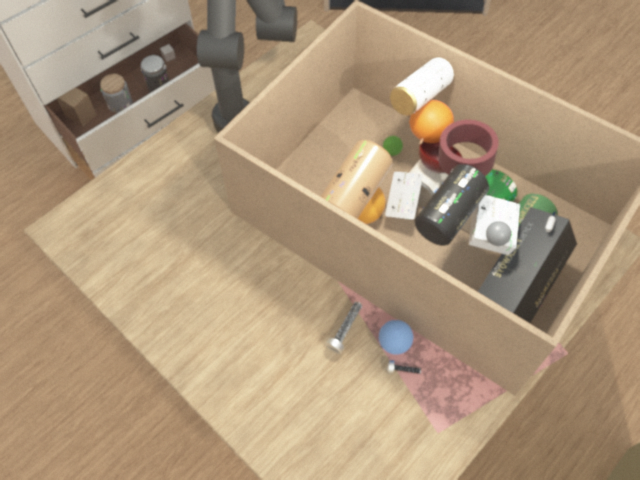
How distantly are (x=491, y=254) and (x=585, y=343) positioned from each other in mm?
910

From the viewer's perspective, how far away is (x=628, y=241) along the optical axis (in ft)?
3.959

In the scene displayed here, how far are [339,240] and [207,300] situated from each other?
27.4 centimetres

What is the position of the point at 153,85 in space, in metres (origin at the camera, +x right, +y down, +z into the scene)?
(-0.540, -0.501, 2.138)

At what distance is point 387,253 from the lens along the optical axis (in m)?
0.977

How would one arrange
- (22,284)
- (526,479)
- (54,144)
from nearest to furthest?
(526,479) < (22,284) < (54,144)

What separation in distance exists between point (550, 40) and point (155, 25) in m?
1.490

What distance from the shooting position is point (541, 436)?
5.877 feet

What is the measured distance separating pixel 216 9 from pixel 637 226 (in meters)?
1.594

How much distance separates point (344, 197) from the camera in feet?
3.551

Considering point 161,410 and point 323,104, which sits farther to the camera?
point 161,410

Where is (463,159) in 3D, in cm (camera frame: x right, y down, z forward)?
(23.5, -13.2, 108.0)

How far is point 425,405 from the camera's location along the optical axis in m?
1.058

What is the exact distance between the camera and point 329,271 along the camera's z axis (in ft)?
3.815

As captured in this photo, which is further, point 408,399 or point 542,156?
point 542,156

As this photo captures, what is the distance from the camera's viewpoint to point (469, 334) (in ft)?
3.296

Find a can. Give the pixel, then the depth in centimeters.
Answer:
(421,86), 110.1 centimeters

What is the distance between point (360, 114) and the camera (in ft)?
4.466
